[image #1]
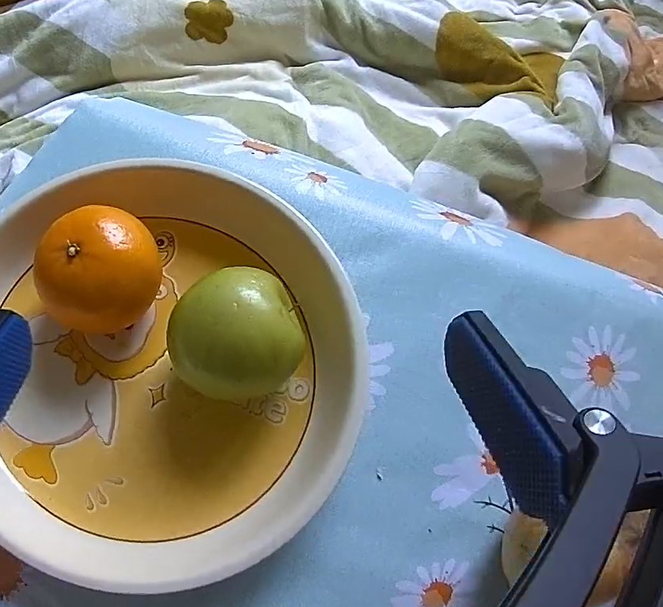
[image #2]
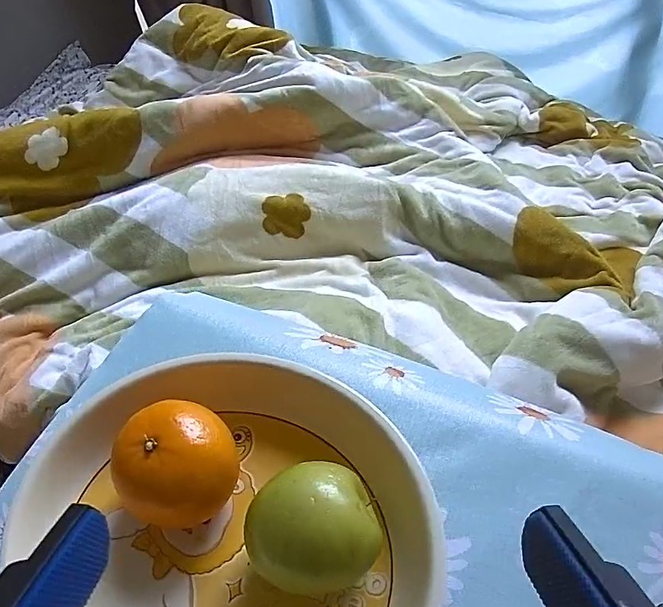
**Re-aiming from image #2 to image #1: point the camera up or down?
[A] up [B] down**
B

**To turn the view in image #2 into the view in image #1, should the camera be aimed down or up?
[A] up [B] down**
B

